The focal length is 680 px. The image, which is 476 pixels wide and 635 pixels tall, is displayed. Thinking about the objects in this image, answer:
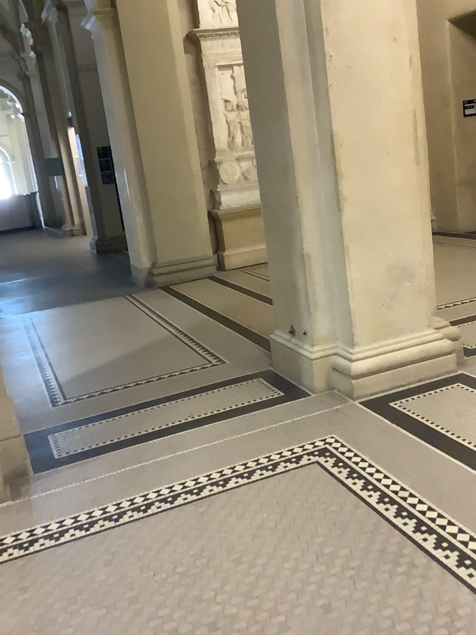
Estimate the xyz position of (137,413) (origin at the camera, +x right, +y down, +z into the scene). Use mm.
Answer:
(-599, 573, 4106)

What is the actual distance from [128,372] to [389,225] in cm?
211

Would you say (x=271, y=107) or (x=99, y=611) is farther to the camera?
(x=271, y=107)

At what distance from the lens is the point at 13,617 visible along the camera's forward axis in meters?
2.41

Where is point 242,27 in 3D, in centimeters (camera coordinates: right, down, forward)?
(3, -168, 385)

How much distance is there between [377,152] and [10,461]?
8.28ft

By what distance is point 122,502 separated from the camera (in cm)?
306

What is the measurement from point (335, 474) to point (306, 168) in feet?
5.49

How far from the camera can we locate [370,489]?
2894 mm

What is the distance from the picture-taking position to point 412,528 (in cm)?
259

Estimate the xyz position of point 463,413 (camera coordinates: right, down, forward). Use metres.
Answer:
(1.15, 0.49, 3.50)

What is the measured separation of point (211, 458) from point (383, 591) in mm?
1299

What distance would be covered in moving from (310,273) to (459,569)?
1987 millimetres

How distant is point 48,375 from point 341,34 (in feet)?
10.0

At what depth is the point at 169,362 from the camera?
16.2ft

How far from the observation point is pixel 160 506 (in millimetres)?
2998

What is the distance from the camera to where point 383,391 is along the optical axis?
3.89 metres

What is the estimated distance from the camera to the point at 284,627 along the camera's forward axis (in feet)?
7.15

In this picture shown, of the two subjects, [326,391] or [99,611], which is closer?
[99,611]

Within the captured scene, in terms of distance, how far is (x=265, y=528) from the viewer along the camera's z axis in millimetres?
2731
